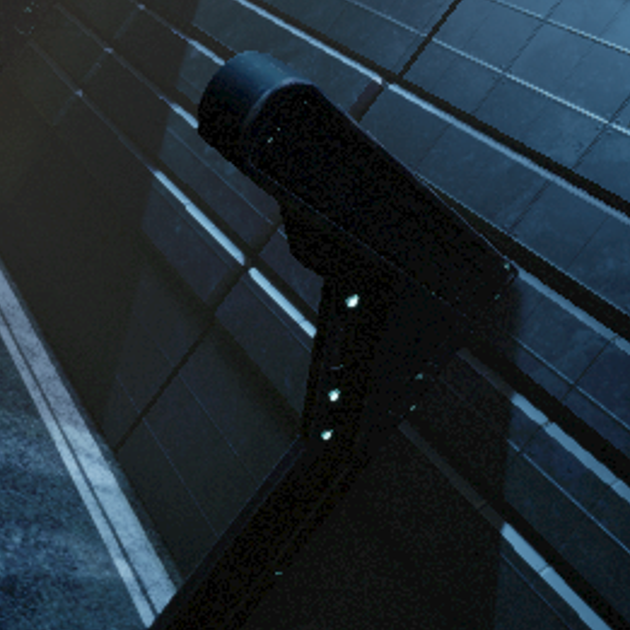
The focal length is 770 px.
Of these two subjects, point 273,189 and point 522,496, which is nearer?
point 273,189

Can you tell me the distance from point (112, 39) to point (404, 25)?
20.6ft

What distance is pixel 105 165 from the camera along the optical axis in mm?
12202

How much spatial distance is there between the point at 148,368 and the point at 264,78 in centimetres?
633

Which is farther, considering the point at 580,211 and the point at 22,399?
the point at 22,399

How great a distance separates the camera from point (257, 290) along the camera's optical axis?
933 cm

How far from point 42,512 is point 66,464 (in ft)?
3.70

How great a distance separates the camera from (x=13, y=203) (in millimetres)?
13951

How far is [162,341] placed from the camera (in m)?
10.4

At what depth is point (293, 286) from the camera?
900 centimetres

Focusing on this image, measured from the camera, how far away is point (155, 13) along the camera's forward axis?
1299 centimetres

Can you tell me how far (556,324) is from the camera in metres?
6.94

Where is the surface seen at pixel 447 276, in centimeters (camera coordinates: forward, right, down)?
(671, 117, -36)

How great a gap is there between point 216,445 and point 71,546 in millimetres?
1903

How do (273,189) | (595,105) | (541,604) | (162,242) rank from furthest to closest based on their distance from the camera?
(162,242), (595,105), (541,604), (273,189)

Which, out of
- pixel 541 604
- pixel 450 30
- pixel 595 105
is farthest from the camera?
pixel 450 30

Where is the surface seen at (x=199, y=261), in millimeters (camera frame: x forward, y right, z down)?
(10120, -1500, -727)

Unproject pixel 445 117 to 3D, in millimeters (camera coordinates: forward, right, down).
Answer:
(8486, 1470, -2245)

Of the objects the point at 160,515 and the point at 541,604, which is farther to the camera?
the point at 160,515

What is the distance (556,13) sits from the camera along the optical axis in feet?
27.0

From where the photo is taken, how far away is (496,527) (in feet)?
22.1

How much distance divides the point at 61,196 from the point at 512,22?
8.05 m

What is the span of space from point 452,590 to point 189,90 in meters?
8.06
